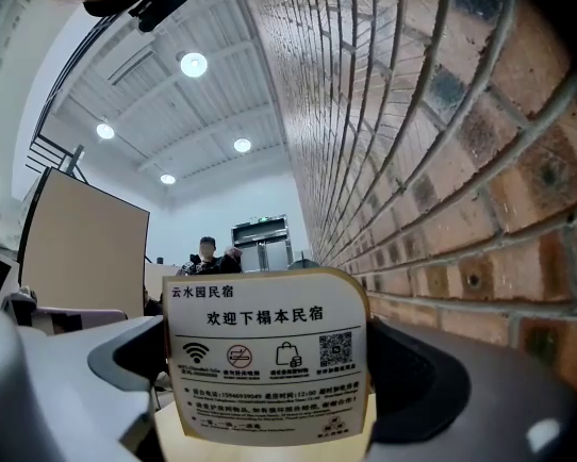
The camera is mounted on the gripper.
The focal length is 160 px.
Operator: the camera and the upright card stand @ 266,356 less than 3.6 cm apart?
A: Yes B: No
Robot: B: No
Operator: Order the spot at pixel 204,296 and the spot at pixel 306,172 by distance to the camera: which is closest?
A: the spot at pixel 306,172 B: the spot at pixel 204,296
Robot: B: the spot at pixel 204,296
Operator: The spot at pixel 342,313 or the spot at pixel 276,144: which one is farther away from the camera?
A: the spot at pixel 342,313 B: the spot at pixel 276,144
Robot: B: the spot at pixel 276,144
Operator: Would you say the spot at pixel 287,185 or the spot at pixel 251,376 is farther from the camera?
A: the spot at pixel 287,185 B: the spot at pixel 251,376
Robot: A: the spot at pixel 287,185
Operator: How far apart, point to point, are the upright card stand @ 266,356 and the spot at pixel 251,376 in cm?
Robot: 1.5 cm
